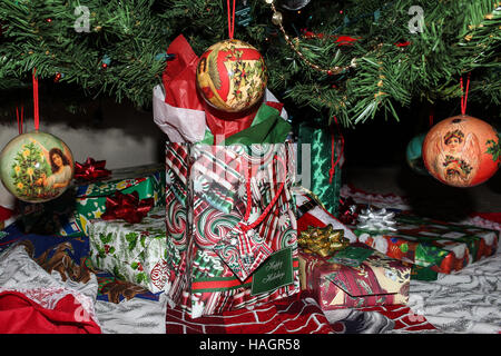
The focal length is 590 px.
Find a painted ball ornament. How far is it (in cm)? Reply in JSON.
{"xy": [461, 151], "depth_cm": 63.1}
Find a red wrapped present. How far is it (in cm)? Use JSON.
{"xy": [354, 278], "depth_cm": 72.2}
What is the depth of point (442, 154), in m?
0.64
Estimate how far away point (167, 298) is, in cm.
74.2
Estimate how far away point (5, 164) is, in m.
0.61
